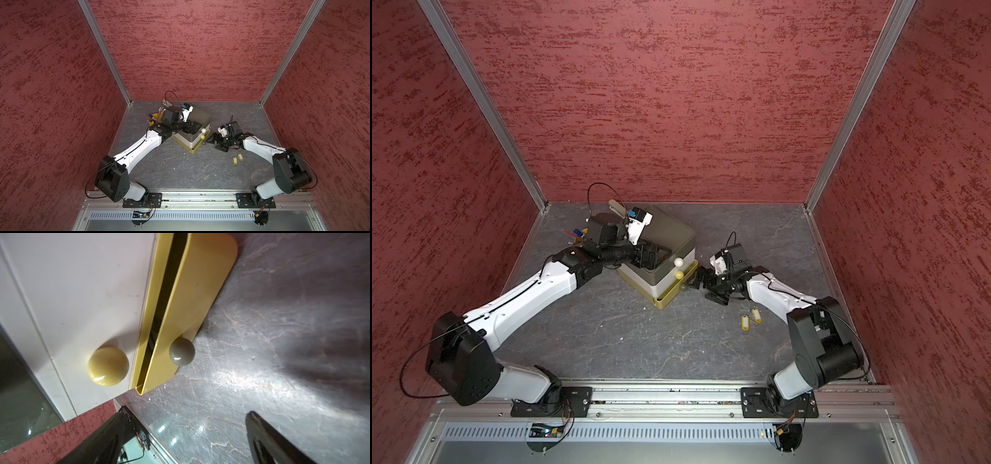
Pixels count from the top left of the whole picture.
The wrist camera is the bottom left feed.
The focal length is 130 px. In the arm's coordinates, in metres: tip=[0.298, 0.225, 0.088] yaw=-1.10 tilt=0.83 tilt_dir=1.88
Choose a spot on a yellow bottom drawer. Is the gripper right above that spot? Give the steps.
Yellow bottom drawer: pixel (192, 299)
Going straight down, the gripper lands at: (234, 377)
Offset right in the picture ≈ -0.026 m
Offset up in the picture ≈ 0.078 m
Picture right, in the arm's axes = (cos(yaw), sin(yaw)) = (cos(-1.10), sin(-1.10)) = (0.454, -0.891)
Picture up, in the arm's axes = (-sin(yaw), cos(yaw)) = (0.891, 0.454)
Move = offset right · picture right + offset up · picture up = -0.026 · (0.454, -0.891) + 0.078 · (0.891, 0.454) = (0.058, 0.059) m
Target = tip + move = (0.298, 0.225) + (0.058, 0.059) = (0.356, 0.284) m
Length of the move = √(0.058² + 0.059²) = 0.083 m
Lined up (within 0.02 m)? 0.083 ≥ 0.02, so no
